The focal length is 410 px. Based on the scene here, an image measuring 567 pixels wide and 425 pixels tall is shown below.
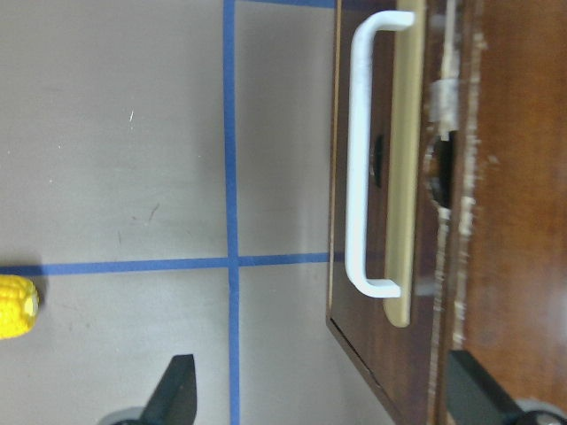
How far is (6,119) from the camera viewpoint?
1.093 ft

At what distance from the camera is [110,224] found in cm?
36.4

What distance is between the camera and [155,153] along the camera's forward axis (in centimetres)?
36.2

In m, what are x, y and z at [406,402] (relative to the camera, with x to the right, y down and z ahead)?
(0.073, 0.114, 0.249)

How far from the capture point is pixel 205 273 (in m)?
0.390

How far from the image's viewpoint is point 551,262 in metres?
0.210

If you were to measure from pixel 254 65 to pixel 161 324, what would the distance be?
0.254 m

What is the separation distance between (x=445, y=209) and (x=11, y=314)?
322 mm

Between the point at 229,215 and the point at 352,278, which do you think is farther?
the point at 229,215

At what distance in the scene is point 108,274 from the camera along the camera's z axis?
0.371 m

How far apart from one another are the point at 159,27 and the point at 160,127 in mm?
83

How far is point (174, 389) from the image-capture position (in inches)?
4.76

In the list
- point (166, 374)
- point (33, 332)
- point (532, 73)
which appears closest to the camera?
point (166, 374)

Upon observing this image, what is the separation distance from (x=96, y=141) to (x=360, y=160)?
0.236 m

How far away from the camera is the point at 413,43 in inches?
8.90

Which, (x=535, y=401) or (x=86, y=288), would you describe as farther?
(x=86, y=288)

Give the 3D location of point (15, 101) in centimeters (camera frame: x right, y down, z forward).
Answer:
(-22.0, -9.2, 33.2)
